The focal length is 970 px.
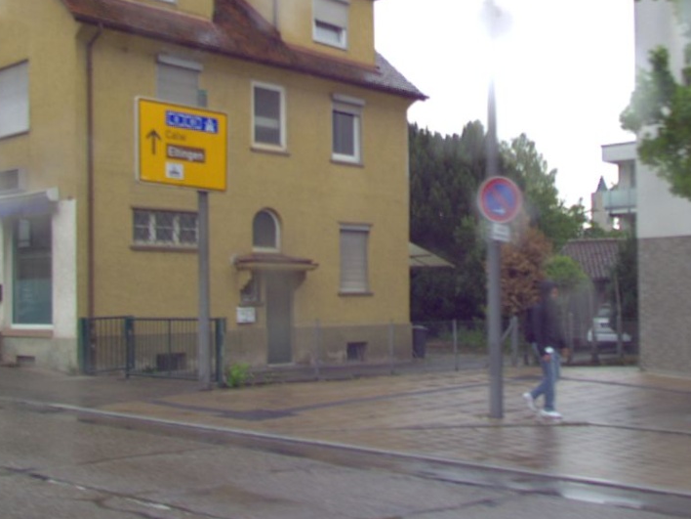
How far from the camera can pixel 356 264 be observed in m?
24.8

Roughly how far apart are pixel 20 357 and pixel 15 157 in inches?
156

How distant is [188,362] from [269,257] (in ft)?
10.8

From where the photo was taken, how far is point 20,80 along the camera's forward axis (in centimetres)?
2042

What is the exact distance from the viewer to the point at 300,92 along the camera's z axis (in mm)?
23323

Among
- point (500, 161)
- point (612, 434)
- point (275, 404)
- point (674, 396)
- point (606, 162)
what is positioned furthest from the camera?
point (606, 162)

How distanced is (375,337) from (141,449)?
7.43m

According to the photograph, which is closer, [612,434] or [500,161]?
[612,434]

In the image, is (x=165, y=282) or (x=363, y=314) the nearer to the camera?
(x=165, y=282)

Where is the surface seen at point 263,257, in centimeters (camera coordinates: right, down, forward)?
(-187, -4, 2232)

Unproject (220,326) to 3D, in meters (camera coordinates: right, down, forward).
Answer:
(-2.71, 1.43, 21.25)

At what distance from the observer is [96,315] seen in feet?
62.4

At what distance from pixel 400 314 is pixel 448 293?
1135 centimetres

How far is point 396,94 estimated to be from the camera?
25175mm

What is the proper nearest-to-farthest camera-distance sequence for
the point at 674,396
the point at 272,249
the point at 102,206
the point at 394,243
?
the point at 674,396, the point at 102,206, the point at 272,249, the point at 394,243

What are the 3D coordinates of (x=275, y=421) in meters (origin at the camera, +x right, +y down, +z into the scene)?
(-0.90, 2.05, 12.64)

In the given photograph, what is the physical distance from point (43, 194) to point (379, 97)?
9.14 metres

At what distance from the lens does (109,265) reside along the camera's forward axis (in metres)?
19.3

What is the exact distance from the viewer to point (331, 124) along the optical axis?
79.1 feet

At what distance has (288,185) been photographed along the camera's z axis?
22919 millimetres

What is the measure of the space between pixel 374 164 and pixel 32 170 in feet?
29.1

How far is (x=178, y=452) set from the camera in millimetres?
20122

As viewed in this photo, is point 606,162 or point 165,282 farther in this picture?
point 606,162
